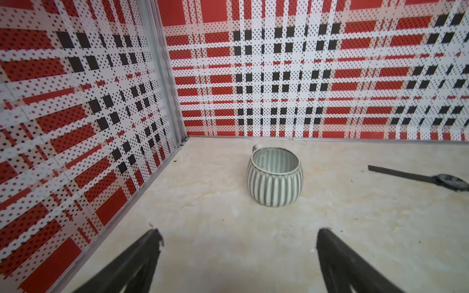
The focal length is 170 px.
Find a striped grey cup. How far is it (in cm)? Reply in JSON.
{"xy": [274, 176], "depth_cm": 25.6}
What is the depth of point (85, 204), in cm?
30.2
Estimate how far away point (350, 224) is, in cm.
26.4
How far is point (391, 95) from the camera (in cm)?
47.2
